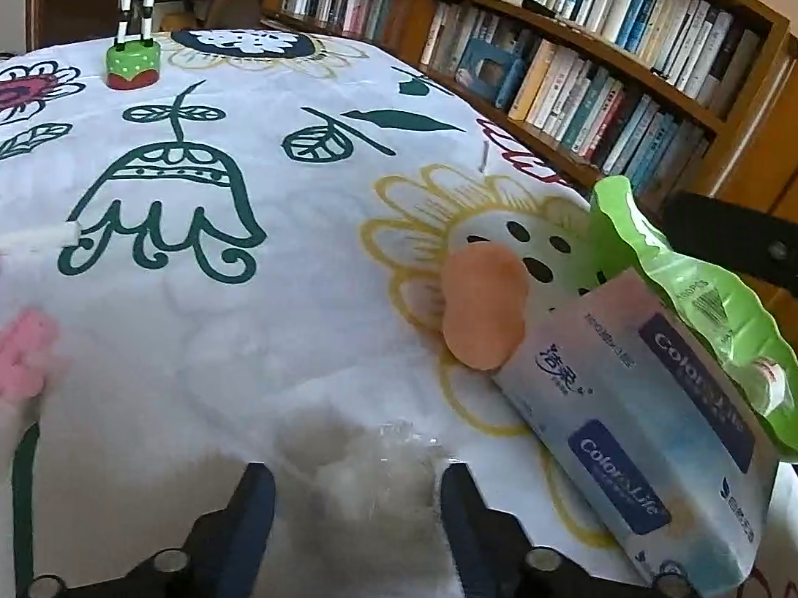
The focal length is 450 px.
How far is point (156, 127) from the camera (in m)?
0.23
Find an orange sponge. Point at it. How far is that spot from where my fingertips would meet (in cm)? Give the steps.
Where the fingertips would meet: pixel (360, 475), depth ≈ 13.1 cm
Orange sponge: pixel (483, 311), depth ≈ 16.4 cm
Ahead = object depth − fingertip depth = 16.4 − 13.1 = 3.3 cm
Right of the fingertips ≈ 4.6 cm
Down from the fingertips ≈ -5.2 cm
Total distance = √(ahead² + right² + down²) = √(3.3² + 4.6² + (-5.2)²) = 7.7 cm
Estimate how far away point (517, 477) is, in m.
0.15
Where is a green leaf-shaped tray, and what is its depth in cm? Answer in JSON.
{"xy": [717, 311], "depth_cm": 21.9}
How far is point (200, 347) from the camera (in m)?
0.15
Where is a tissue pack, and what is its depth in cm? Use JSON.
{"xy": [644, 420], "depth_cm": 12.5}
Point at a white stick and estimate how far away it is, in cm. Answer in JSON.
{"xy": [14, 241], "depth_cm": 15.4}
